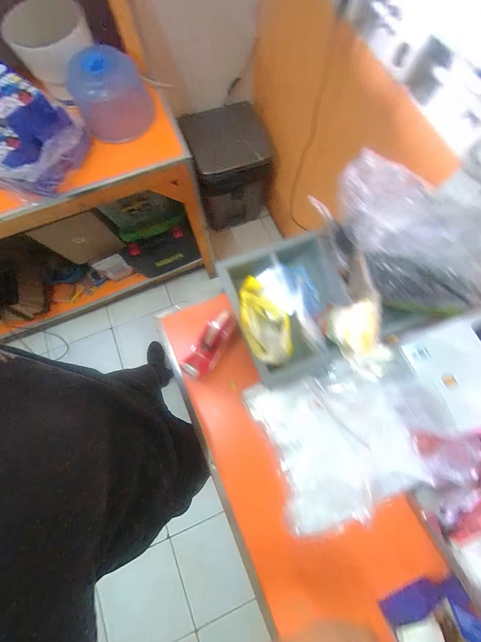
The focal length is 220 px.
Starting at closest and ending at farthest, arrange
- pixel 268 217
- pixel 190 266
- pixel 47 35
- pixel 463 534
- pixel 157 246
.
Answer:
pixel 463 534 → pixel 47 35 → pixel 157 246 → pixel 190 266 → pixel 268 217

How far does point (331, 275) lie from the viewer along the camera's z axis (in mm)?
497

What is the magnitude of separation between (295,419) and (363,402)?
14.3 centimetres

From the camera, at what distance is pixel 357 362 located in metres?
0.363

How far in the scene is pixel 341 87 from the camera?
464 millimetres

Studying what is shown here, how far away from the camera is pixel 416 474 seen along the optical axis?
415 mm

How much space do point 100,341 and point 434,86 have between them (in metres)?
1.583

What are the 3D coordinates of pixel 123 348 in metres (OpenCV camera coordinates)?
(-0.687, 0.160, 1.322)

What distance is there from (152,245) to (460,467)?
1.224m

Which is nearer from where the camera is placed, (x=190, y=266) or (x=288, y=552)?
(x=288, y=552)

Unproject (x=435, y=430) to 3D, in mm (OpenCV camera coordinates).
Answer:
(341, 192, 392)

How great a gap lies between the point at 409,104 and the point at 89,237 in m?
1.155

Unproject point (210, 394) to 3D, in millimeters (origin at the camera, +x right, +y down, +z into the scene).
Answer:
(-69, 167, 511)

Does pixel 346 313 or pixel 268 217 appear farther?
pixel 268 217

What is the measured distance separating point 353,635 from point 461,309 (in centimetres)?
50.7

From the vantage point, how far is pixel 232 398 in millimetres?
508

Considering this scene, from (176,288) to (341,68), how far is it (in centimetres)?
116.8

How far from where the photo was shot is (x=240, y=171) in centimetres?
105.8

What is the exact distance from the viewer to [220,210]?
4.295 feet

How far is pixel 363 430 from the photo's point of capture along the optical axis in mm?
451

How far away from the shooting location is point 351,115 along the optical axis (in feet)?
1.741

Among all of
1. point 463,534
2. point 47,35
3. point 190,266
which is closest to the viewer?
point 463,534

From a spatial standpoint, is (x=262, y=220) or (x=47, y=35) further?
(x=262, y=220)
